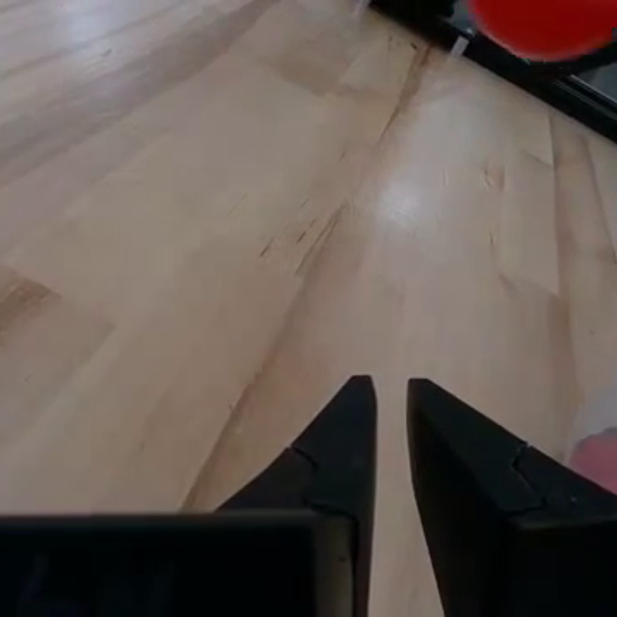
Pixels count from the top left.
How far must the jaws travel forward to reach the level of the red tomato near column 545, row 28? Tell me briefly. Still 0.100m.
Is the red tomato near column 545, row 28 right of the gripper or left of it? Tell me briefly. Right, no doubt.
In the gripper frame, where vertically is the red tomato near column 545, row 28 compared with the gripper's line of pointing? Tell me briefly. That's 0.081m up, gripper frame.
